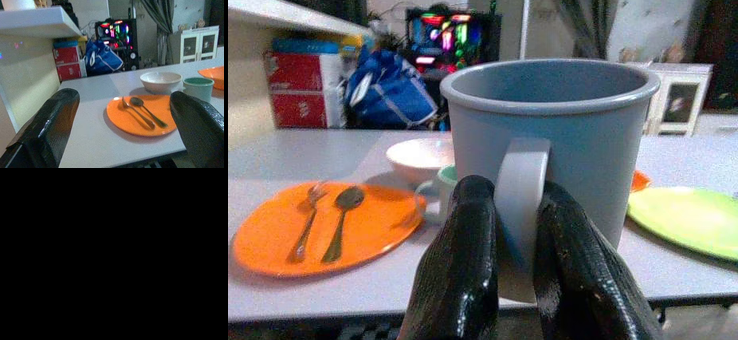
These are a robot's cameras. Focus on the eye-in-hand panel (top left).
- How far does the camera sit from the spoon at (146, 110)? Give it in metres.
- I'd say 0.427m.
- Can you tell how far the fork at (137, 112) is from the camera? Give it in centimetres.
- Estimated at 42.5cm.
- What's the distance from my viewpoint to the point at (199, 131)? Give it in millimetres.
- That's 69mm.
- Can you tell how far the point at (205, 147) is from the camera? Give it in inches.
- Around 2.6in.
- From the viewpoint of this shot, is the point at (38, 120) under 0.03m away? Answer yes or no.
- no
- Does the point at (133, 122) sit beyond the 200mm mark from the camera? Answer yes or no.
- yes
